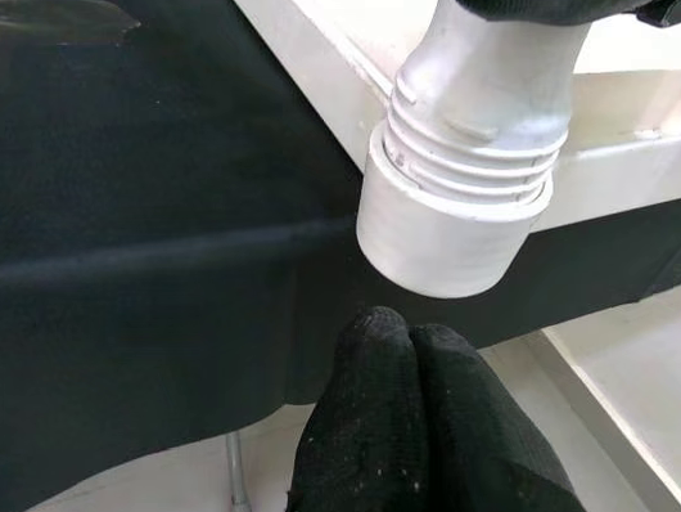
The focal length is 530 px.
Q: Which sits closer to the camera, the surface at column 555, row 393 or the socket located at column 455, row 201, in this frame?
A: socket located at column 455, row 201
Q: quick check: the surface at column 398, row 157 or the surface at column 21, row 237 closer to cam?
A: surface at column 398, row 157
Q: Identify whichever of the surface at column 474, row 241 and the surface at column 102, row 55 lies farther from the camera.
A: surface at column 102, row 55
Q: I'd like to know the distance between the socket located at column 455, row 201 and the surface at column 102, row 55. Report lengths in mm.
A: 224
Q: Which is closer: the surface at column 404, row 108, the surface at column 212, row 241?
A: surface at column 404, row 108
